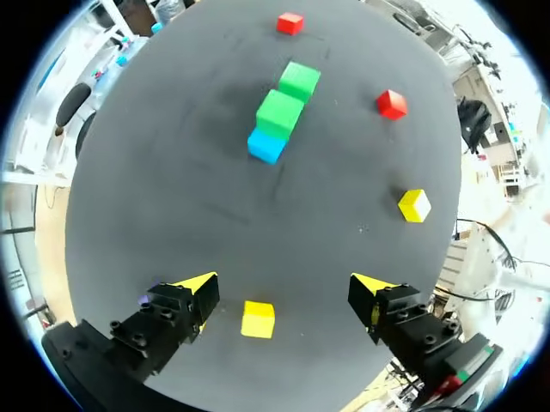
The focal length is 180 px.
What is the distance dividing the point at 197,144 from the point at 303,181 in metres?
0.12

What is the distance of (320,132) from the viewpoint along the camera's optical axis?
0.621 ft

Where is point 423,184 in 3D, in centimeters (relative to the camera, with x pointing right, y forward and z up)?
(21.0, 21.0, 3.9)

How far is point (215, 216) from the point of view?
17.6 cm

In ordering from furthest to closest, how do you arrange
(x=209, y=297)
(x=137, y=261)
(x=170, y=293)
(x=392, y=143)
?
(x=392, y=143), (x=137, y=261), (x=209, y=297), (x=170, y=293)

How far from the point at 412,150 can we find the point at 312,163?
16.7 cm

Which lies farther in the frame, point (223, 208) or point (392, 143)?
point (392, 143)

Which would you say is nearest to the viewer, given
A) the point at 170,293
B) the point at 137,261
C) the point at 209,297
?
the point at 170,293

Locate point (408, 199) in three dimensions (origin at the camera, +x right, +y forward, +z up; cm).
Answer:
(15.9, 18.9, 1.3)

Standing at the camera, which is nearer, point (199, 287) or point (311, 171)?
point (199, 287)

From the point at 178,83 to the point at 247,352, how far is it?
36.7 centimetres

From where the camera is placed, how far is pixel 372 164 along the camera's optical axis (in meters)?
0.20

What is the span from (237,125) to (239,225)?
0.11 meters

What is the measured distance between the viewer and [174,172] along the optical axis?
170mm

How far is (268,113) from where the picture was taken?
123 mm

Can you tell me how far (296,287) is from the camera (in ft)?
0.61

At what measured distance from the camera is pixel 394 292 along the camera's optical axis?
66 mm

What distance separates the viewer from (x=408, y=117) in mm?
207

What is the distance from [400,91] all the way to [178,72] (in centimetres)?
34.7

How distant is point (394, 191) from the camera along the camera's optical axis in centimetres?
20.2

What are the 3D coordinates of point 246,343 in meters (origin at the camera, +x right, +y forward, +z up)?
(-0.047, 0.179, -0.170)

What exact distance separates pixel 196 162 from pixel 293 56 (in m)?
0.20

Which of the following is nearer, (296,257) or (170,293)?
(170,293)
